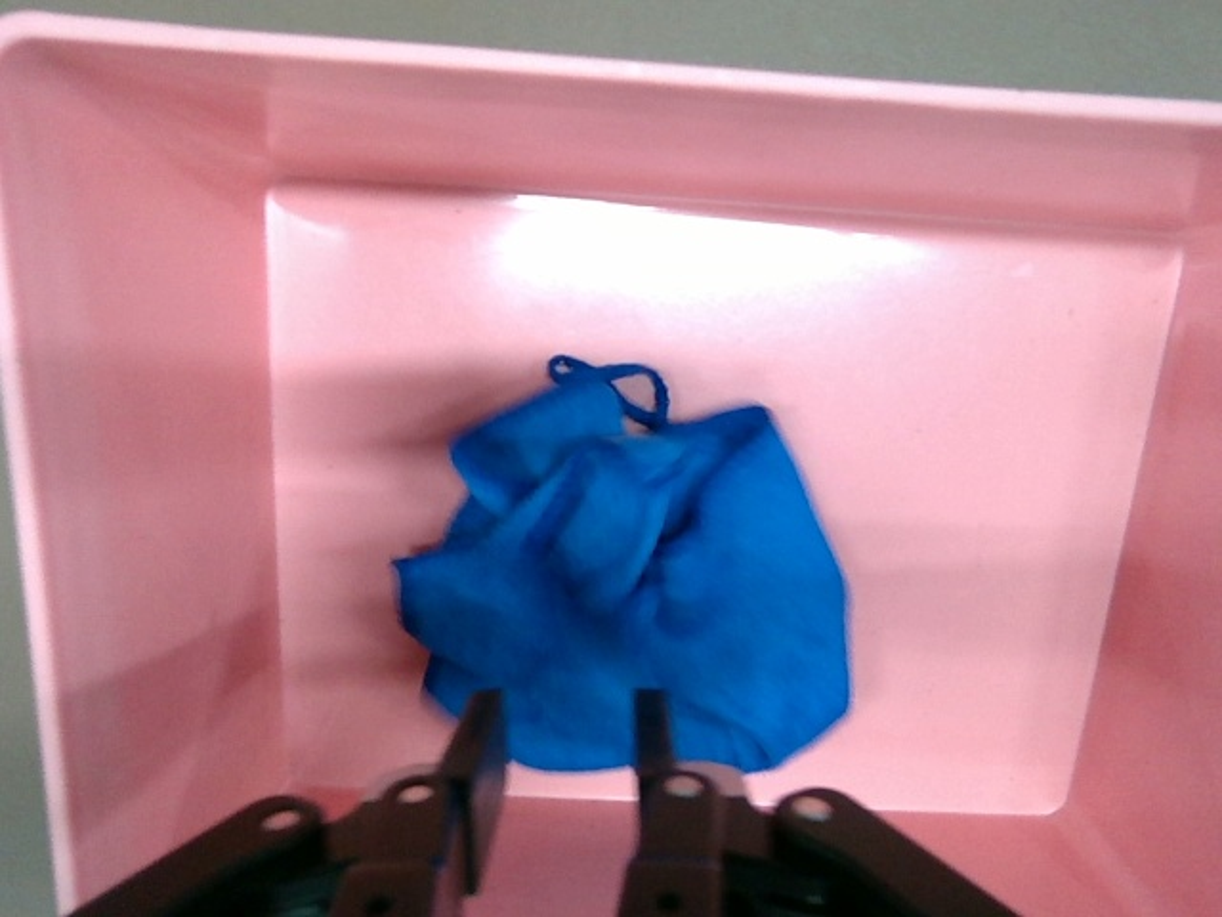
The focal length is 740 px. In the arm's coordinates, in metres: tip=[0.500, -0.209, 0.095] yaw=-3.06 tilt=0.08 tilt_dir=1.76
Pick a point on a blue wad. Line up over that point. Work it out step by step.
Blue wad: at (640, 574)
Where the gripper would land: (577, 600)
Gap right in the image ≈ 0.021 m
Gap up in the image ≈ 0.008 m
Image right, in the arm's axes = (cos(yaw), sin(yaw)) = (cos(-3.06), sin(-3.06)) = (-0.997, -0.082)
Image up, in the arm's axes = (-sin(yaw), cos(yaw)) = (0.082, -0.997)
Move = gap right × image right + gap up × image up = 0.021 × (-0.997, -0.082) + 0.008 × (0.082, -0.997) = (-0.020, -0.010) m
New position = tip + move = (0.500, -0.209) + (-0.020, -0.010) = (0.480, -0.219) m
Length of the move = √((-0.020)² + (-0.010)²) = 0.022 m
Lined up already (within 0.02 m)? 0.022 ≥ 0.02, so no
